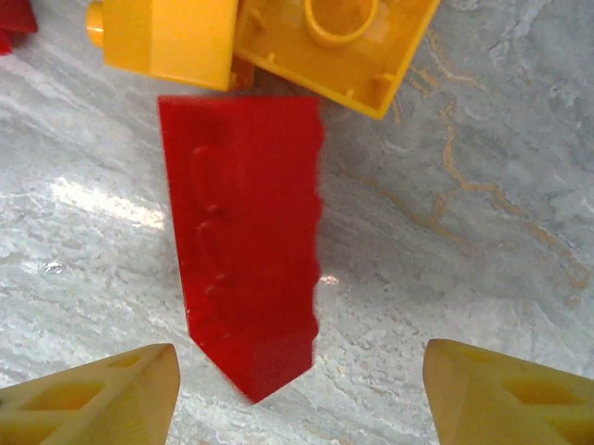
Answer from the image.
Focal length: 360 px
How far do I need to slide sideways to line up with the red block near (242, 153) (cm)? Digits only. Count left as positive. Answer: +1.1
